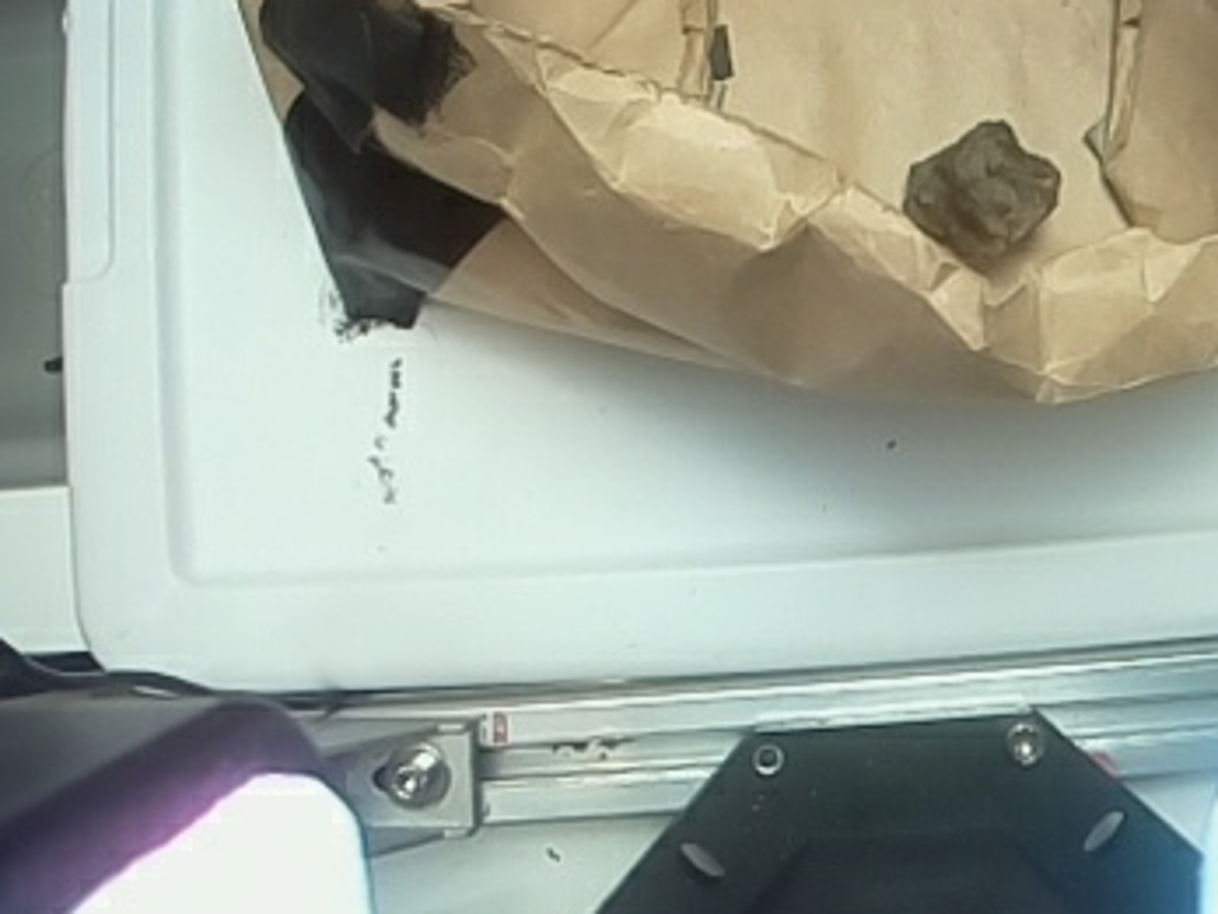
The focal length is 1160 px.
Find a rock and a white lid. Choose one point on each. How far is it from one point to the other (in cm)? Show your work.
Rock: pixel (978, 187), depth ≈ 26.5 cm
White lid: pixel (845, 506), depth ≈ 28.6 cm
Gap across the image ≈ 8.1 cm
Depth gap = 28.6 - 26.5 = 2.1 cm
Distance = √(gap across the image² + depth gap²) = √(8.1² + 2.1²) = 8.4 cm
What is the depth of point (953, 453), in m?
0.286
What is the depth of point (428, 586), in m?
0.287
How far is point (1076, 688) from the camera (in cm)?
28.0
